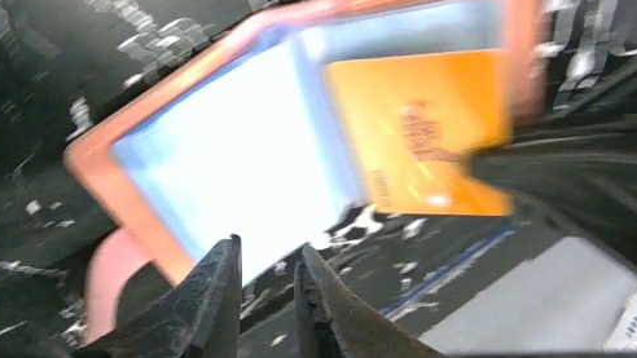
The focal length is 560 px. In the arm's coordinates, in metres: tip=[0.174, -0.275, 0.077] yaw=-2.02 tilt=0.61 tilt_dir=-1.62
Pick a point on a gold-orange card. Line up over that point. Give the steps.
Gold-orange card: pixel (421, 144)
Going straight down, the gripper lands at: (178, 152)
Gap right in the image ~ 0.079 m
Gap up in the image ~ -0.007 m
Image right, in the arm's axes = (cos(yaw), sin(yaw)) = (cos(-2.02), sin(-2.02)) = (-0.434, -0.901)
Image up, in the arm's axes = (-sin(yaw), cos(yaw)) = (0.901, -0.434)
Move = gap right * image right + gap up * image up = 0.079 * (-0.434, -0.901) + (-0.007) * (0.901, -0.434) = (-0.041, -0.068) m
New position = tip + move = (0.174, -0.275) + (-0.041, -0.068) = (0.133, -0.343) m
Distance to move = sqrt((-0.041)**2 + (-0.068)**2) = 0.079 m
Lined up already (within 0.02 m)? 0.079 >= 0.02, so no
